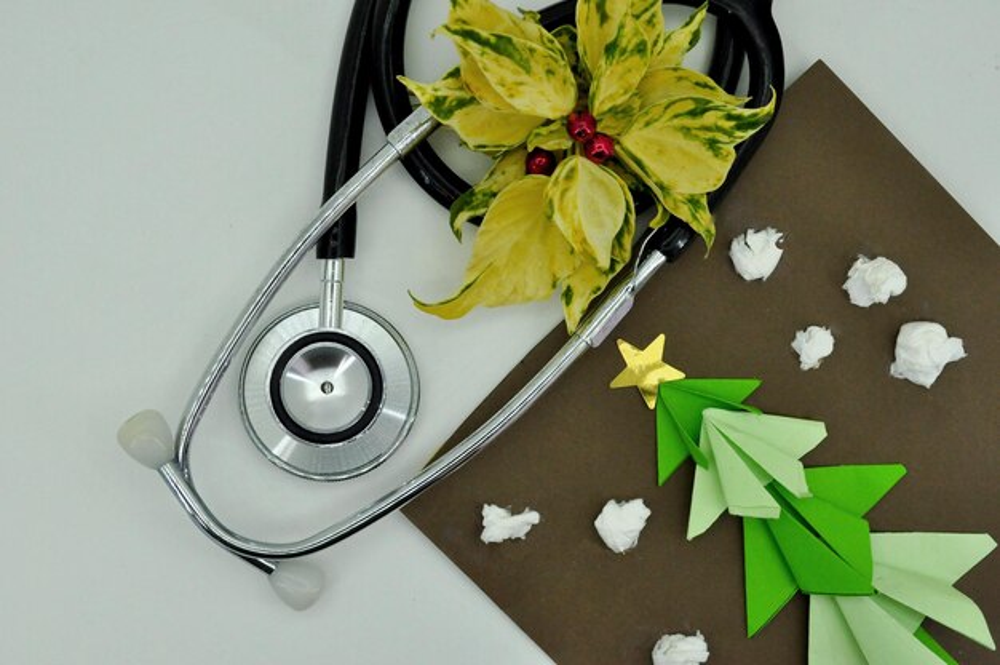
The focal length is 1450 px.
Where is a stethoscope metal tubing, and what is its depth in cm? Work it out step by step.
Position in the image: (433, 470)
Edge pixels: (227, 547), (663, 264)
Apparent size = sqrt((663 - 227)^2 + (547 - 264)^2) = 520 px
True size ≈ 12.7 cm
Distance = focal length * true size / apparent size = 1450 * 12.7 / 520 = 35.4 cm
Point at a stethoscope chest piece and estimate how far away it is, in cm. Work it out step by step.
Position in the image: (329, 392)
Edge pixels: (242, 411), (416, 374)
Apparent size = sqrt((416 - 242)^2 + (411 - 374)^2) = 178 px
True size ≈ 4.5 cm
Distance = focal length * true size / apparent size = 1450 * 4.5 / 178 = 36.7 cm
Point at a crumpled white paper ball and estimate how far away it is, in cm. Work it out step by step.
Position in the image: (924, 352)
Edge pixels: (890, 373), (959, 338)
Apparent size = sqrt((959 - 890)^2 + (373 - 338)^2) = 77 px
True size ≈ 2.0 cm
Distance = focal length * true size / apparent size = 1450 * 2.0 / 77 = 37.7 cm
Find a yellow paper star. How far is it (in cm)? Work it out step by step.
Position in the image: (646, 370)
Edge pixels: (622, 339), (658, 387)
Apparent size = sqrt((658 - 622)^2 + (387 - 339)^2) = 60 px
True size ≈ 1.6 cm
Distance = focal length * true size / apparent size = 1450 * 1.6 / 60 = 38.7 cm
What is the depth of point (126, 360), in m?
0.378
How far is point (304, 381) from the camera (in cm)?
36.8
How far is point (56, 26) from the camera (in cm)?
37.7
